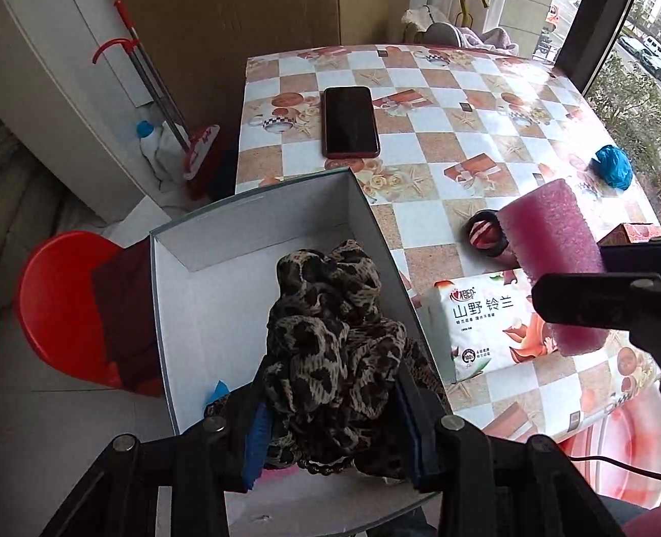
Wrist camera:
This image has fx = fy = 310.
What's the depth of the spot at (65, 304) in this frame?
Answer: 46.6 cm
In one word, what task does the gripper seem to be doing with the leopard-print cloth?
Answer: Packing
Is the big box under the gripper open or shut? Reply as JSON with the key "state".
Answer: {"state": "open"}
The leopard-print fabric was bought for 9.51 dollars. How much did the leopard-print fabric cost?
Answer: 9.51 dollars
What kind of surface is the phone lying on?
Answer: It is lying on a table covered with a checkered, shell-patterned tablecloth.
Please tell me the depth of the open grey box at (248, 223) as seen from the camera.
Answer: 31.1 cm
